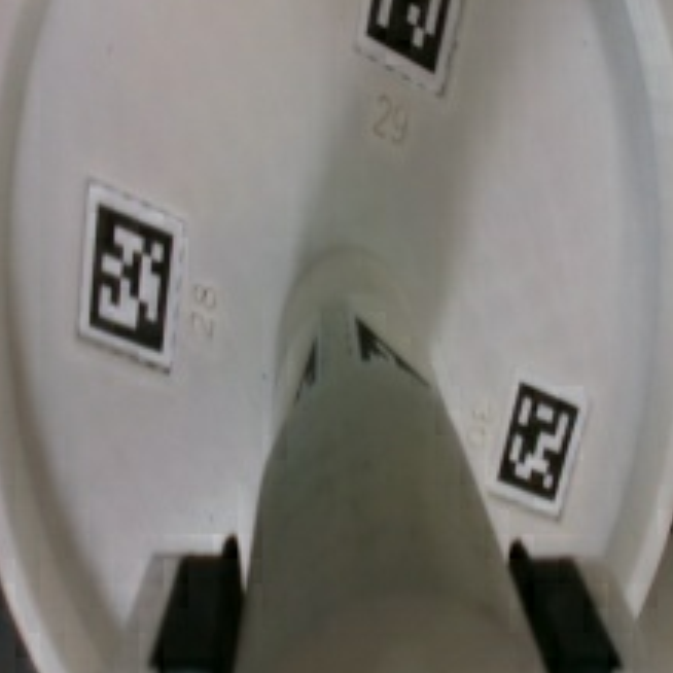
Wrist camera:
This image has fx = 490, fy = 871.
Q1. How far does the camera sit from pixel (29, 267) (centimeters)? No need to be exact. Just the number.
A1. 14

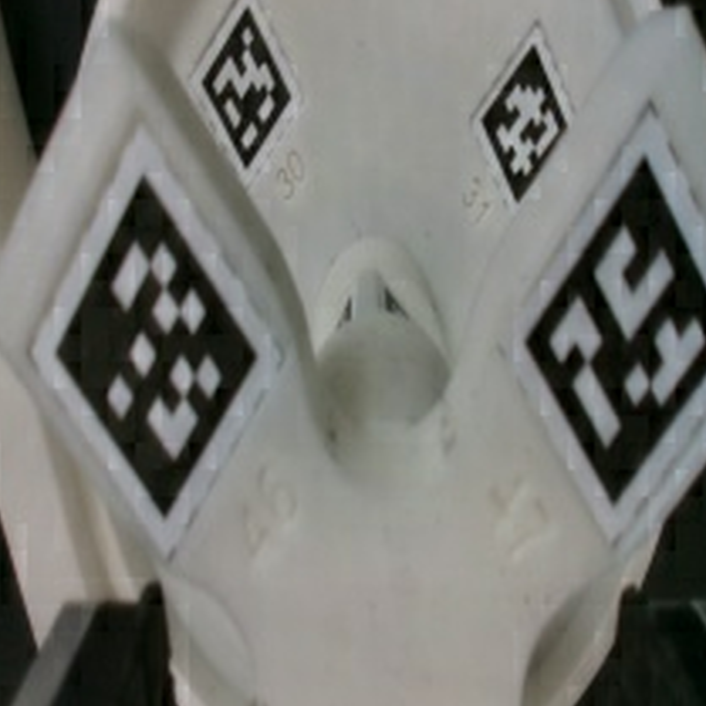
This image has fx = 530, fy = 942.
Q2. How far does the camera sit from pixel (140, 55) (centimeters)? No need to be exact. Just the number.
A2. 7

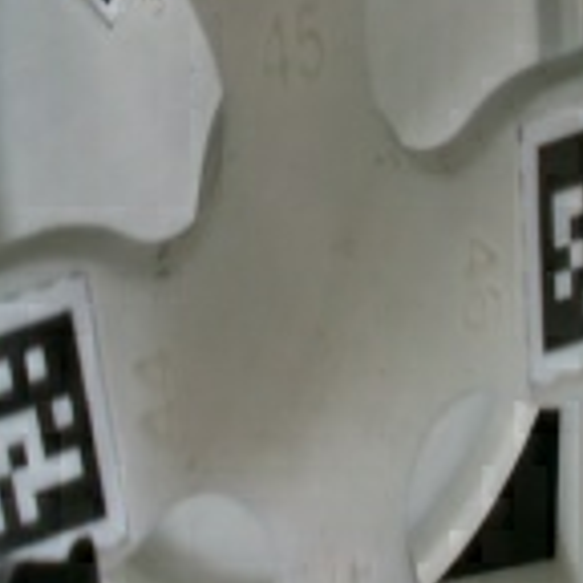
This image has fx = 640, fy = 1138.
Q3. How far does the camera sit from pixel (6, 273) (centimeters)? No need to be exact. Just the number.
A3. 9

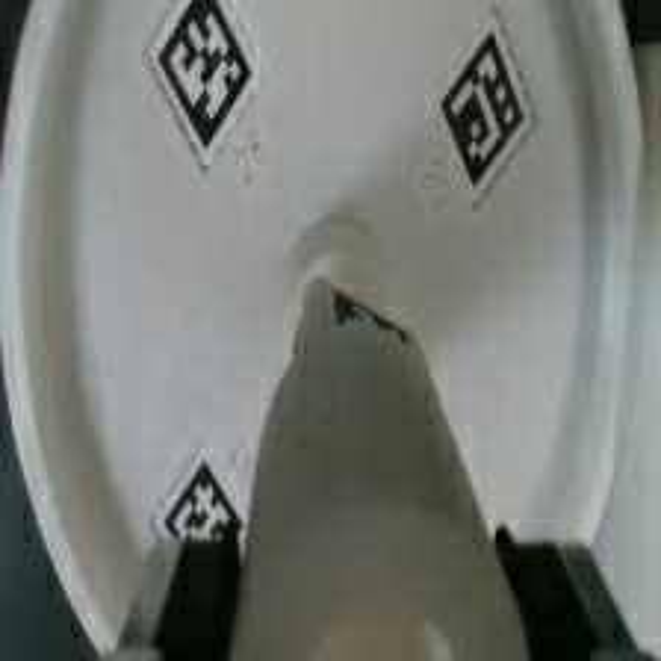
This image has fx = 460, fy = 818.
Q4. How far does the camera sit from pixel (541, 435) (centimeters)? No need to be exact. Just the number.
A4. 18

